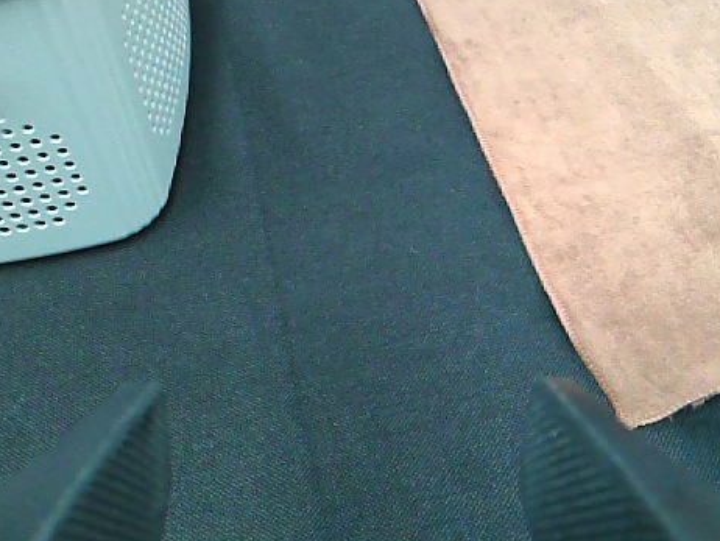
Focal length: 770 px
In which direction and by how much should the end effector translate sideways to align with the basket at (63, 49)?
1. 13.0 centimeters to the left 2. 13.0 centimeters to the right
1
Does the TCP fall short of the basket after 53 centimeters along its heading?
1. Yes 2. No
2
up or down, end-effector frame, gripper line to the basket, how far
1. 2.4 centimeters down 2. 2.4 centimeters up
2
